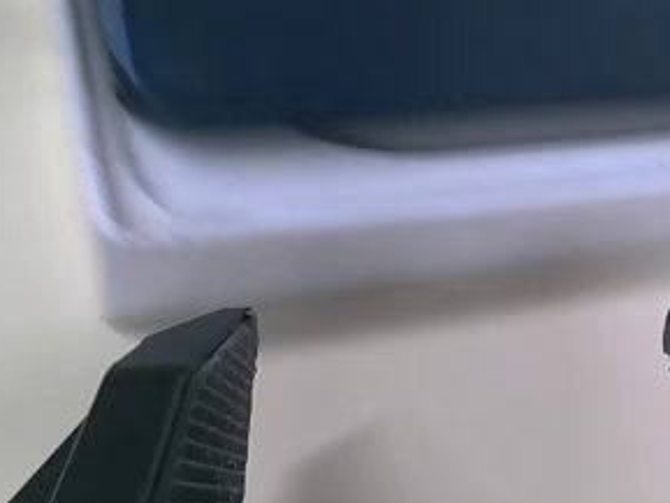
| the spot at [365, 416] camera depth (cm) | 13 |
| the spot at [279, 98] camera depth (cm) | 13 |
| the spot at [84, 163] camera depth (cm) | 13 |
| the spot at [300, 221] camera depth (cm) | 13 |
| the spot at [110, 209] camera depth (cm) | 13 |
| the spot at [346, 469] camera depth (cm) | 13 |
